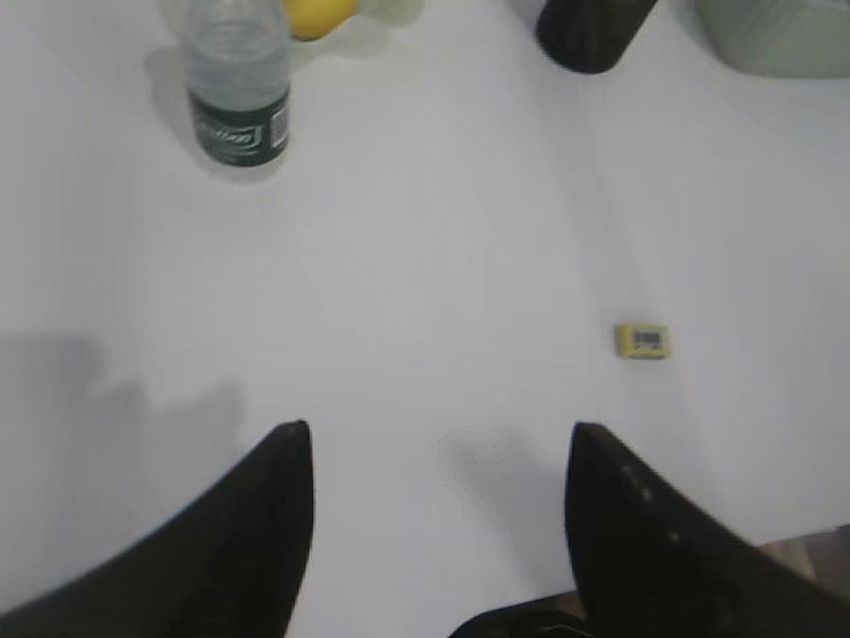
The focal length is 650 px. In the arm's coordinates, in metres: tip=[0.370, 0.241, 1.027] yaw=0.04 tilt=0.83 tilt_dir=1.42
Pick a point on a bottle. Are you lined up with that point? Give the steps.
Bottle: at (234, 40)
Spot straight below the gripper: (327, 559)
Offset right in the image ≈ -0.074 m
Offset up in the image ≈ 0.236 m
Image right, in the arm's axes = (cos(yaw), sin(yaw)) = (cos(0.04), sin(0.04)) = (0.999, 0.040)
Image up, in the arm's axes = (-sin(yaw), cos(yaw)) = (-0.040, 0.999)
Move = offset right × image right + offset up × image up = -0.074 × (0.999, 0.040) + 0.236 × (-0.040, 0.999) = (-0.083, 0.233) m
Goal = tip + move = (0.370, 0.241) + (-0.083, 0.233) = (0.287, 0.474) m
Length of the move = √((-0.083)² + 0.233²) = 0.247 m
Lined up (within 0.02 m)? 0.247 ≥ 0.02, so no
